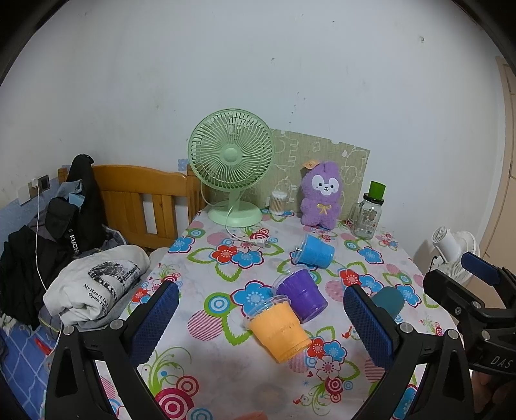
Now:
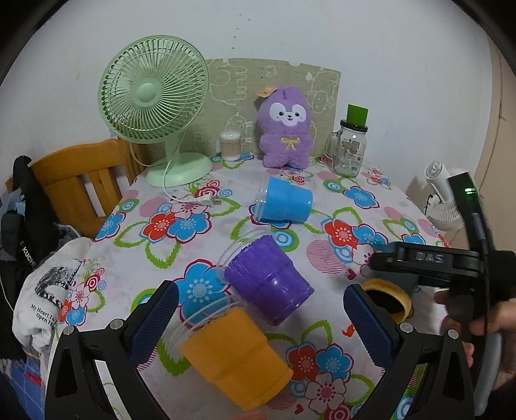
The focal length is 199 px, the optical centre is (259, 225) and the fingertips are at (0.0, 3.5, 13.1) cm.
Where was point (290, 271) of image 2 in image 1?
[316, 290]
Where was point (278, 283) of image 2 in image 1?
[308, 296]
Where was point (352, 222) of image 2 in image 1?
[360, 272]
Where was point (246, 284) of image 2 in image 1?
[291, 293]
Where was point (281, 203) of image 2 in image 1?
[313, 253]
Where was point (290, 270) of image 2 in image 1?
[316, 290]
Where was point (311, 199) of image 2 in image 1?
[333, 253]
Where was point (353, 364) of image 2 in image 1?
[346, 354]
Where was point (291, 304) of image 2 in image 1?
[314, 308]
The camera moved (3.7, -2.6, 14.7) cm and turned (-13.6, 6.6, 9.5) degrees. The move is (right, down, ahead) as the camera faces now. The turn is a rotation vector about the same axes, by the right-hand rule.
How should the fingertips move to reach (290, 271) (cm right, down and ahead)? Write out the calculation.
Match in image 1: (316, 290)
Lens distortion: too large to triangulate
Estimated depth ≈ 17.8 cm
Right of the camera = (x - centre x) · depth / focal length = (290 - 259) · 17.8 / 199 = 2.8 cm
Down from the camera = (y - centre y) · depth / focal length = (271 - 225) · 17.8 / 199 = 4.1 cm
From the fingertips = (right, down, depth) - fingertips = (2.8, 4.1, 17.8) - (0.0, 3.5, 13.1) = (2.8, 0.6, 4.7) cm
If I closed now, would that point be between the fingertips? no
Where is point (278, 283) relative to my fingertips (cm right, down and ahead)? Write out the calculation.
Match in image 1: (308, 296)
Lens distortion: small
Corrected for the turn = (308, 296) rotated by (13.6, -6.6, -9.5) degrees = (289, 239)
Shift in y = 239 - 283 = -44 px
Pixels from centre = 239 - 225 = 14 px
Depth = (focal length · move down - pixels from centre · move ahead) / shift = (199 · (-2.6) - 14 · 14.7) / (-44) = (-517.4 - 205.8) / (-44) = -723.2 / (-44) = 16.4 cm
Right of the camera ≈ 1.6 cm
Down from the camera ≈ 5.0 cm
From the fingertips = (right, down, depth) - fingertips = (1.6, 5.0, 16.4) - (0.0, 3.5, 13.1) = (1.6, 1.5, 3.3) cm
If I closed now, would that point be between the fingertips? no
